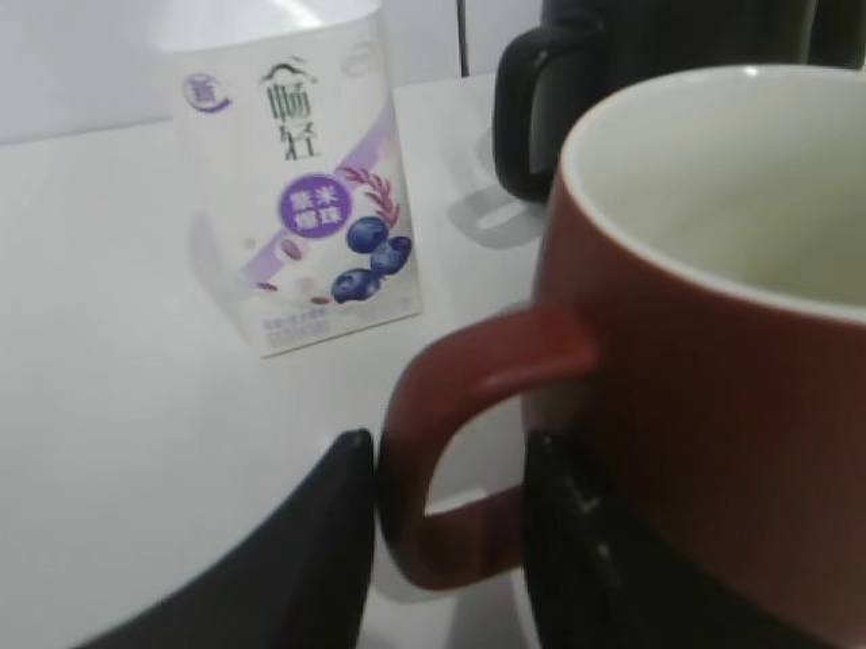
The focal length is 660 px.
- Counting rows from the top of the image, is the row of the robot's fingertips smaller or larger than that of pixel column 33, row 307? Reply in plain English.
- The row number is larger for the robot's fingertips.
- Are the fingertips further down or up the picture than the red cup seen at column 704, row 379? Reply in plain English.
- The fingertips are further down in the picture.
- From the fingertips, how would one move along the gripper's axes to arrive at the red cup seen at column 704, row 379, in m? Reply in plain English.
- Travel 0.035 meters right, 0.031 meters up and 0.020 meters back.
